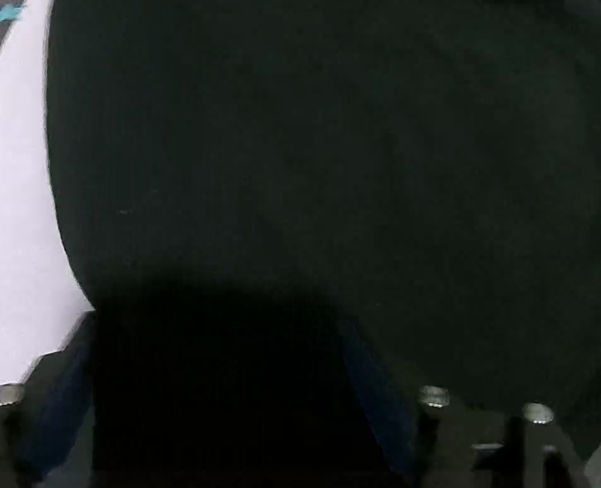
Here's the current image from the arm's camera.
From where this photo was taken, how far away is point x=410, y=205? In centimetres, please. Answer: The z-distance from the camera to point x=410, y=205 is 14.4 centimetres.
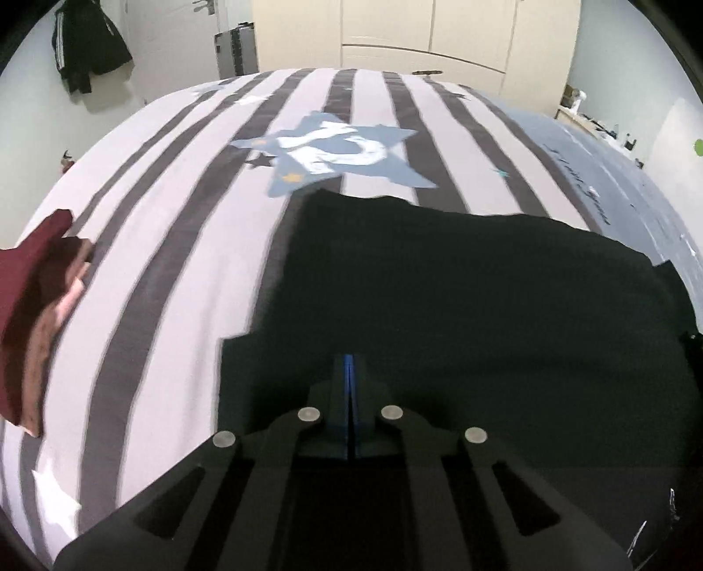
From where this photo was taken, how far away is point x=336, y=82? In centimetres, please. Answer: The z-distance from the camera to point x=336, y=82 is 40.1 centimetres.
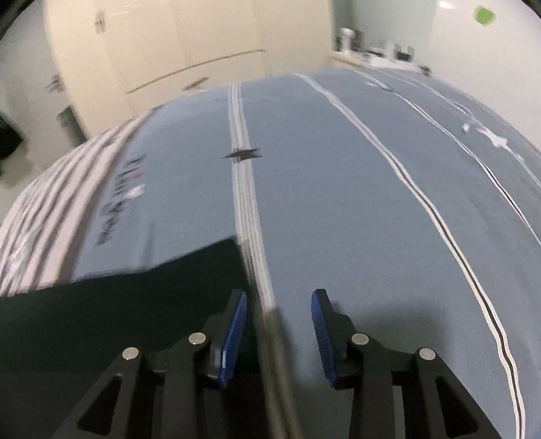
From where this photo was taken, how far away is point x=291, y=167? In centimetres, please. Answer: The z-distance from the camera to point x=291, y=167 is 23.1 centimetres.
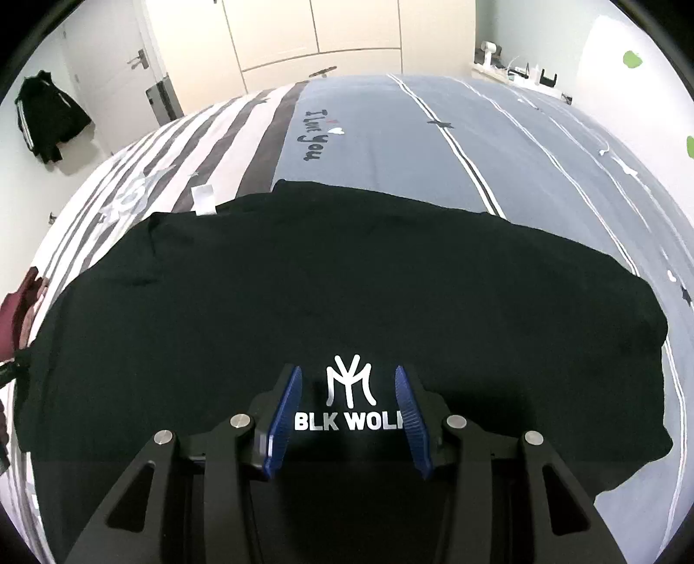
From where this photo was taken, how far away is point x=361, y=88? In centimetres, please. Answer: The z-distance from the camera to point x=361, y=88 is 45.3 centimetres.
